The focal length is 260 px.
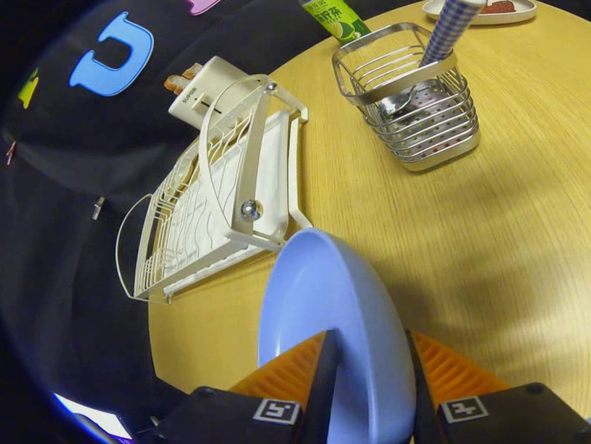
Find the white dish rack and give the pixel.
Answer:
(211, 188)

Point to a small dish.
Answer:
(482, 8)

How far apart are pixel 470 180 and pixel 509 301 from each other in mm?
98

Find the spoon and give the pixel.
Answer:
(450, 23)

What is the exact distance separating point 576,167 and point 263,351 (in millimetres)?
296

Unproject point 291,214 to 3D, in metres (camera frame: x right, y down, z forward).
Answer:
(-0.005, -0.008, 0.257)

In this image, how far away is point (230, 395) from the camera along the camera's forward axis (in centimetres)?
6.8

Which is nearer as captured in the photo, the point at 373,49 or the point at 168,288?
the point at 373,49

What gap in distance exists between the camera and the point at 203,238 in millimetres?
389

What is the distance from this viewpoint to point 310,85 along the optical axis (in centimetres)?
38.0

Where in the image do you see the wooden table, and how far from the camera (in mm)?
[575, 213], 89 mm

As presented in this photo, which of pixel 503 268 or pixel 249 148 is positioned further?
pixel 249 148

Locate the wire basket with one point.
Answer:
[413,107]

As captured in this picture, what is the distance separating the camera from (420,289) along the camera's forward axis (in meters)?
0.154

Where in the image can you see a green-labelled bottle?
(333,10)

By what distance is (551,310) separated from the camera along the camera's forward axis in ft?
0.277

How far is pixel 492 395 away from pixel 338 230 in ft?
0.621

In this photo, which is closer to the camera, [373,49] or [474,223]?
[474,223]

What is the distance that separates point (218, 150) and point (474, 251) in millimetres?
490

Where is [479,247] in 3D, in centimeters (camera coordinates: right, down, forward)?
(11.0, 1.7, 13.2)

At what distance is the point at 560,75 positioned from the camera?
10.7 centimetres

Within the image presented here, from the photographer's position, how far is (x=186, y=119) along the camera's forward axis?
0.412m

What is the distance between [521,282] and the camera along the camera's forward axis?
4.13 inches
